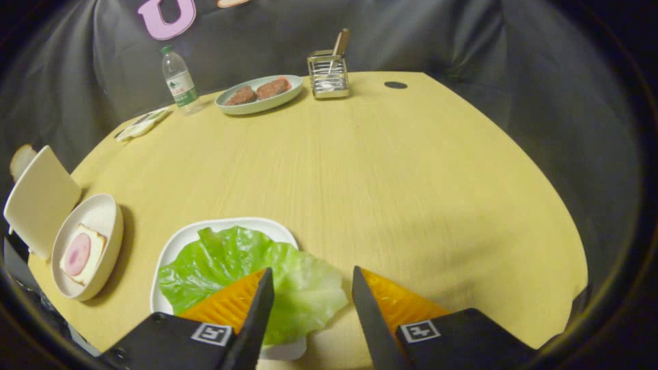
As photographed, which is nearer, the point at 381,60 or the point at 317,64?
the point at 317,64

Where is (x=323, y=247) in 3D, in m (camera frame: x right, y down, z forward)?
(-0.004, 0.066, 0.197)

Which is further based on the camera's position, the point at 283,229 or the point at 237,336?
the point at 283,229

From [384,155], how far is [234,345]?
286 mm

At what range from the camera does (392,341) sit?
0.215 feet

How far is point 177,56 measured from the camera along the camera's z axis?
36.9 cm

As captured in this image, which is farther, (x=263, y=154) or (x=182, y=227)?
(x=263, y=154)

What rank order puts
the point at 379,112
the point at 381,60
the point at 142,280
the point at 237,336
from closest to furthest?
the point at 237,336
the point at 142,280
the point at 379,112
the point at 381,60

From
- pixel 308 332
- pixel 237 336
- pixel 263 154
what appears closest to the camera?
pixel 237 336

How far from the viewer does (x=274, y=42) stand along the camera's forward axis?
586mm

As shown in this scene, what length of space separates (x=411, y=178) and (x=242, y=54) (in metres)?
0.73

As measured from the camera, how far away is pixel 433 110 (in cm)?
39.0

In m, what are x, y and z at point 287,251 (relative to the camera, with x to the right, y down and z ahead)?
(-0.033, 0.063, 0.173)

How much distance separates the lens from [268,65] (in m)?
0.65

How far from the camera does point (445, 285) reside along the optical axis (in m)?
0.15

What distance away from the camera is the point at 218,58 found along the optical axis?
0.60 meters

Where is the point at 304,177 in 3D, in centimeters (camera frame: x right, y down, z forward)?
(-3.0, -1.1, 27.1)

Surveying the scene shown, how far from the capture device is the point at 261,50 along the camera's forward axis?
604 mm

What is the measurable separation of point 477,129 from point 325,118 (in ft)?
0.93

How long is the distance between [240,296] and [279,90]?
19.53 inches

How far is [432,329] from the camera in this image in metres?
0.06

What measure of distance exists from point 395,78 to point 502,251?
1.869 ft

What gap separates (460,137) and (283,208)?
30.2 cm
